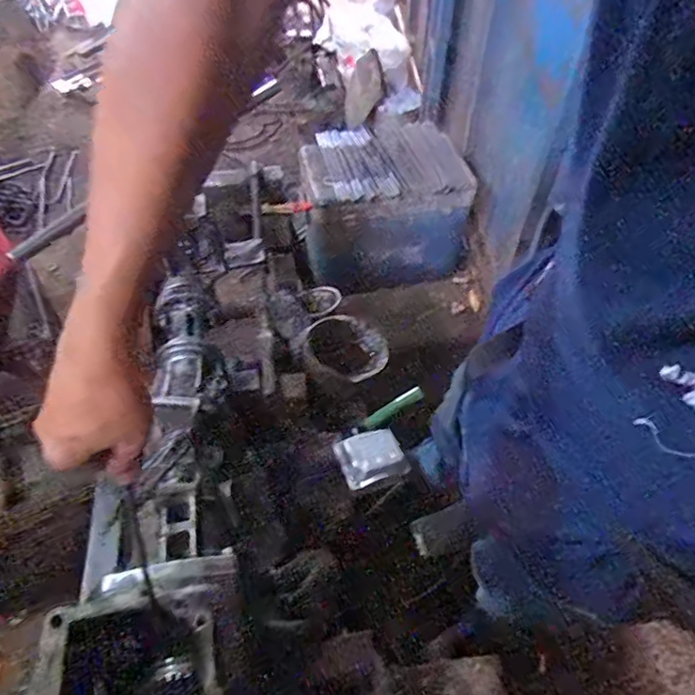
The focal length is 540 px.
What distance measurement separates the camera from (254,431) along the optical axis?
0.709m

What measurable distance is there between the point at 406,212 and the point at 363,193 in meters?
0.149

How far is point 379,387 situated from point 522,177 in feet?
4.055

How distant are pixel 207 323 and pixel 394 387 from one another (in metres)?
0.287

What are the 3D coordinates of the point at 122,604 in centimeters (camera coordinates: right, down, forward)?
(-19.4, 22.2, 47.0)

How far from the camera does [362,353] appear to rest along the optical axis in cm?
82.1

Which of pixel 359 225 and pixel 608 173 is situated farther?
pixel 359 225

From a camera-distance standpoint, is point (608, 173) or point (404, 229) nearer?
point (608, 173)

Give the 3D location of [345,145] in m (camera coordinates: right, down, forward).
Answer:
(-0.007, -0.604, 1.624)

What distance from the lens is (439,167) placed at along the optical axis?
5.478 ft

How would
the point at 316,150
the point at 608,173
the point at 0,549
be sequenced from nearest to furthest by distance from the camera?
1. the point at 608,173
2. the point at 0,549
3. the point at 316,150

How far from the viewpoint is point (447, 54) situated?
1904mm

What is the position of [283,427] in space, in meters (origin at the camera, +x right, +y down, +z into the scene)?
(-0.087, 0.108, 0.733)

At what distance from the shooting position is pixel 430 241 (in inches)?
67.28

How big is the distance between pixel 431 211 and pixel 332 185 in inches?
12.43

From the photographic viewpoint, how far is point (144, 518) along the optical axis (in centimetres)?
56.6

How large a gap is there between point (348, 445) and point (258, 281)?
0.328 m

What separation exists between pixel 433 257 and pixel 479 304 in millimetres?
212

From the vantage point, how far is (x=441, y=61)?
1.907 meters

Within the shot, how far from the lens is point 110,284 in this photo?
30.6cm

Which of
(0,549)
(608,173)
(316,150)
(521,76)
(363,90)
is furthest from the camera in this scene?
(363,90)

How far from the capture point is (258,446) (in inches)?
27.92

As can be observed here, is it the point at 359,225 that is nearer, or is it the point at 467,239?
the point at 359,225
